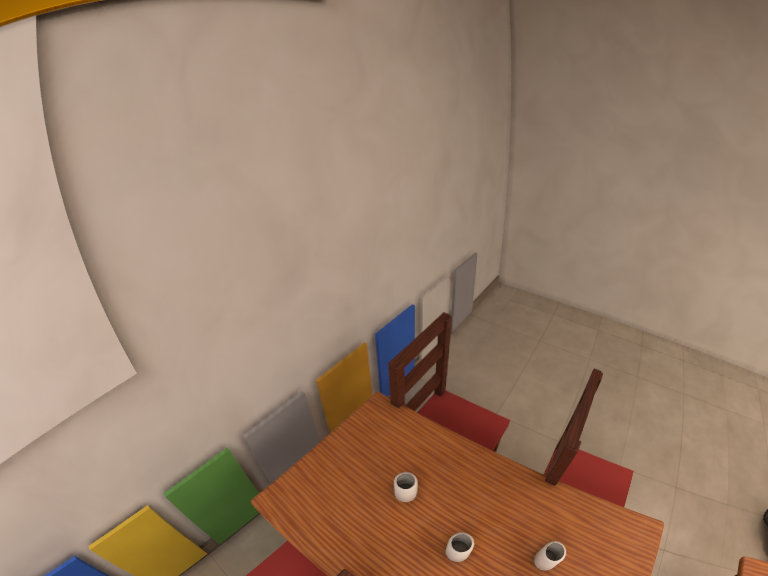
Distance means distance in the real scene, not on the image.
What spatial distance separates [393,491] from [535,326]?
2.293 m

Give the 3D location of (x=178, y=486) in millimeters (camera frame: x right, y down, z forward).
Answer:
(-832, 804, 1091)

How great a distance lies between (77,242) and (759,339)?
14.344 feet

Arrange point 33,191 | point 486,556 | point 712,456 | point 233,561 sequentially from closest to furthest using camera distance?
point 33,191
point 486,556
point 233,561
point 712,456

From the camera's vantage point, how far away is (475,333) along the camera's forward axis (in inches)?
112.09

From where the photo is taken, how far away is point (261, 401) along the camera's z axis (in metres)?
1.413

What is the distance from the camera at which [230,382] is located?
1253 millimetres

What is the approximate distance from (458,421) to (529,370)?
1.169m

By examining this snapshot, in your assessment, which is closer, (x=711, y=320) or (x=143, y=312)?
(x=143, y=312)

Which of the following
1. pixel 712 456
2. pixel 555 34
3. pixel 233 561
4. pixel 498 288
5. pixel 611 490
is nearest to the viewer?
pixel 611 490

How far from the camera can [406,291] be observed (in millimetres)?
2106

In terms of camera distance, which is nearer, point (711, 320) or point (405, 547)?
point (405, 547)

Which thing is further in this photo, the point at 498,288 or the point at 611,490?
the point at 498,288

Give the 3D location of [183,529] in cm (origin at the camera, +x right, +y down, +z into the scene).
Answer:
(-93.8, 113.0, 117.8)

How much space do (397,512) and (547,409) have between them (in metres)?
1.571

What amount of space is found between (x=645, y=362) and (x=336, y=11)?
3174 millimetres

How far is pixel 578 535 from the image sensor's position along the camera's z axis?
773 mm

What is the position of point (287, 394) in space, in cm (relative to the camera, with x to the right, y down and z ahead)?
(-44.8, 49.4, 153.5)

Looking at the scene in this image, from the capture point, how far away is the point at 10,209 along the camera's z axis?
0.479 m

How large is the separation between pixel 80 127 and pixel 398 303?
1.788 metres

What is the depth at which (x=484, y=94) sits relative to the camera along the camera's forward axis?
2.194m

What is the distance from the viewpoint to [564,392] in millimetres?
2195

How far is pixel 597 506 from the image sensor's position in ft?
2.762
